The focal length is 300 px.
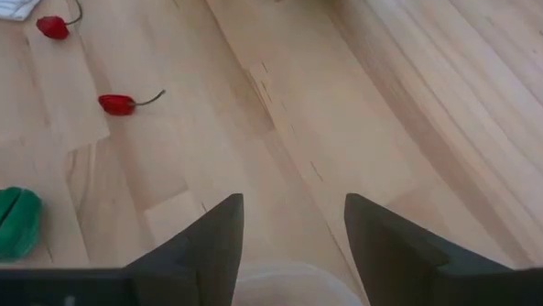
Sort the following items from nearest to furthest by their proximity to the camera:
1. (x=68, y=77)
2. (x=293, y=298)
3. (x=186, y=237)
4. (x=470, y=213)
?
1. (x=186, y=237)
2. (x=293, y=298)
3. (x=470, y=213)
4. (x=68, y=77)

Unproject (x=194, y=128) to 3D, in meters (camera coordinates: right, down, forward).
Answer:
(-0.072, -0.023, 0.277)

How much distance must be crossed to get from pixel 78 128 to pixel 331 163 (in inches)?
9.33

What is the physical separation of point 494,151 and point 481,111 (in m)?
0.043

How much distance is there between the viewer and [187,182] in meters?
0.260

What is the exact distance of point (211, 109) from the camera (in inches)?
11.21

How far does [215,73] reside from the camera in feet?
0.979

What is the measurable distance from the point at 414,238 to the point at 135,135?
26.0 centimetres

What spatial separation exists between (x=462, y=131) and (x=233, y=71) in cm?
23.3

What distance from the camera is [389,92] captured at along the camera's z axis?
29.8cm

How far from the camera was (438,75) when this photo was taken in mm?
308

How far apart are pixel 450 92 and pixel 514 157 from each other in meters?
0.084

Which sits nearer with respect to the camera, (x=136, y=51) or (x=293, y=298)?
(x=293, y=298)

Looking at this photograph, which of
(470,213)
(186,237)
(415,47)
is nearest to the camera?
(186,237)

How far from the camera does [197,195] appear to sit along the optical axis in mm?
256

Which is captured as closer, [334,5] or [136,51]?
[136,51]

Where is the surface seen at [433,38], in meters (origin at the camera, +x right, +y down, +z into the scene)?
(0.178, -0.125, 0.324)

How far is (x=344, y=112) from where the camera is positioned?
289mm

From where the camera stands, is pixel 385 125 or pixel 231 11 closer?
pixel 385 125

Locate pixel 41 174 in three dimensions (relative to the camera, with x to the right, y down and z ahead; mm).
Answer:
(-202, 19, 257)

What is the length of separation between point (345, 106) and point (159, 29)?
21.2 cm

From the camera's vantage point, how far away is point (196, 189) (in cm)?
25.8

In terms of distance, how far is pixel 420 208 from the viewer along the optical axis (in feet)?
0.853
